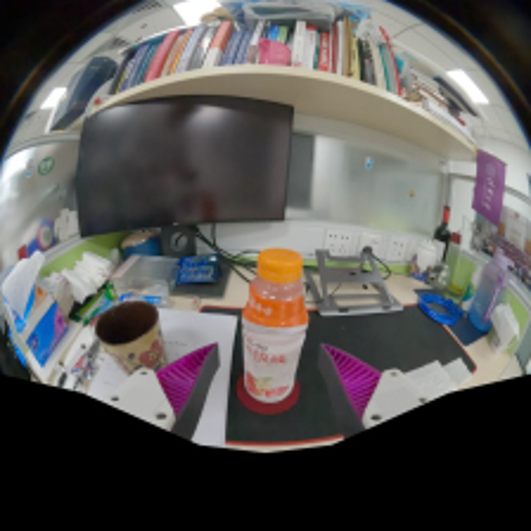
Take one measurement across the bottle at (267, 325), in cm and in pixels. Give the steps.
Real span ≈ 5.5 cm
Opposite edges: (242, 325), (306, 325)
Apparent span = 306 - 242 = 64 px
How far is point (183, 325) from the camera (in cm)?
35.1
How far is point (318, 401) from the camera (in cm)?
23.0
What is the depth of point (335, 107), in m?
0.382
